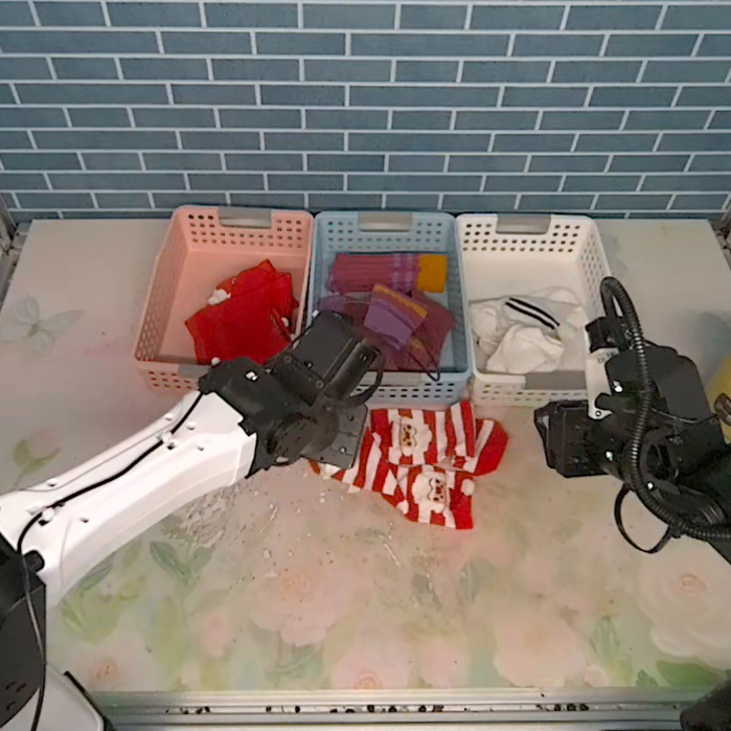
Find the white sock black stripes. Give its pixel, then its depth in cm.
(530, 339), 100.5 cm
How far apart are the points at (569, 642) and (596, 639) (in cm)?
3.0
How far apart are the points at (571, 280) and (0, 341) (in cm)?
84.5
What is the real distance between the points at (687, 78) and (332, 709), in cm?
91.6
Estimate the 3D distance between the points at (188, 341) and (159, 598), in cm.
34.4
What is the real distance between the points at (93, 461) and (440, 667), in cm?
50.9
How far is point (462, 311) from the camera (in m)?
1.03
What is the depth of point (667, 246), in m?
1.24
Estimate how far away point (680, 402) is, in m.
0.59
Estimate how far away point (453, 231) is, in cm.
112.2
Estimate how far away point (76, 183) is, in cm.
120.5
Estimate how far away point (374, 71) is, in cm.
104.6
